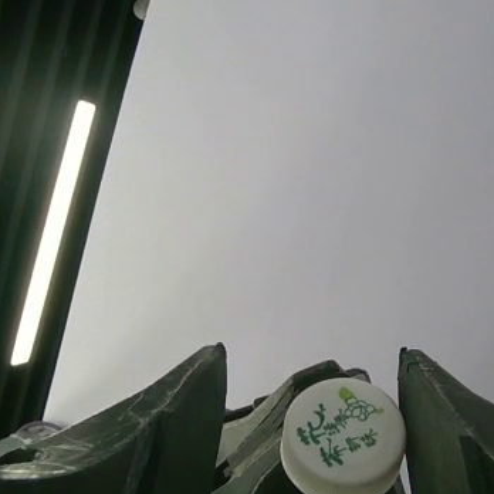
The side-to-side move that centers the gripper on the white cap at x=342, y=433 is 1 cm right.
